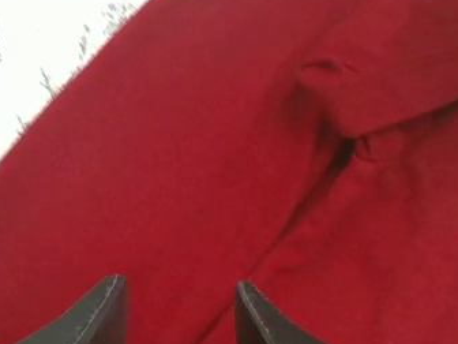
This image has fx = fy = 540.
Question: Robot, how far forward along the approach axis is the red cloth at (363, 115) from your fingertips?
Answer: 9.9 centimeters

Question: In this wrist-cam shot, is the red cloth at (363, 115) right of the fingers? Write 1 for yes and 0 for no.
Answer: 1

